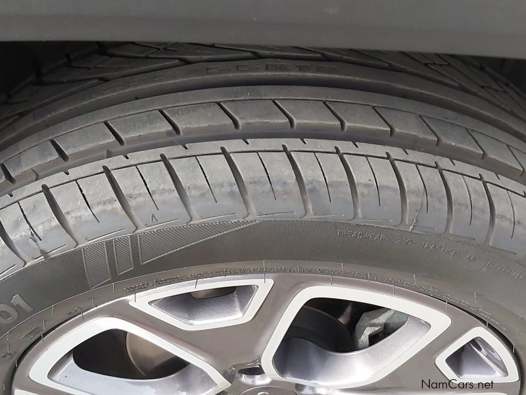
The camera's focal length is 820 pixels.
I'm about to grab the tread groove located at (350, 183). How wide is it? Somewhere near 0.2 in.
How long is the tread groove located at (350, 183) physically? 2.4 in, roughly.
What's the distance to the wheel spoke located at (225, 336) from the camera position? Somewhere near 30.7 in.
